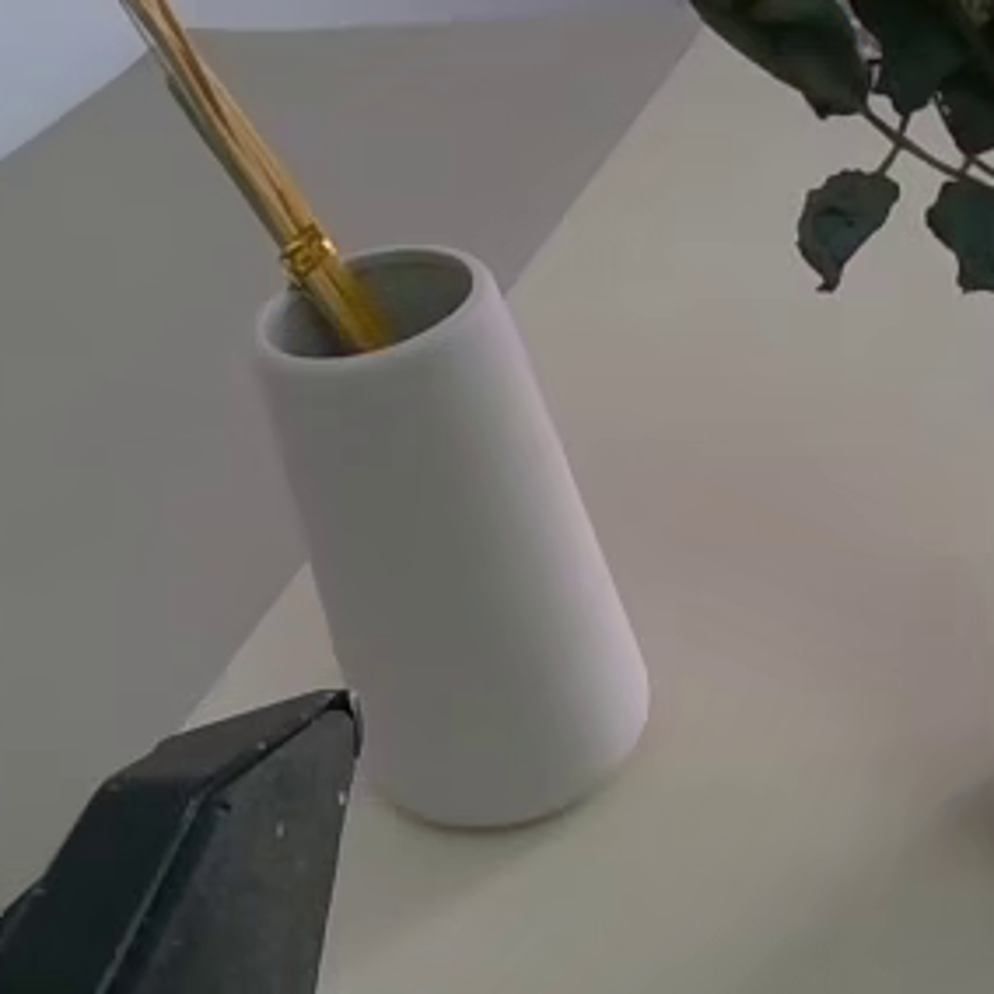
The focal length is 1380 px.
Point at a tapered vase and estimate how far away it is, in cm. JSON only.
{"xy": [449, 544], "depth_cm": 32.1}
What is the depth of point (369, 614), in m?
0.331
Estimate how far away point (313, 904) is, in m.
0.092
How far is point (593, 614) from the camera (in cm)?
36.6
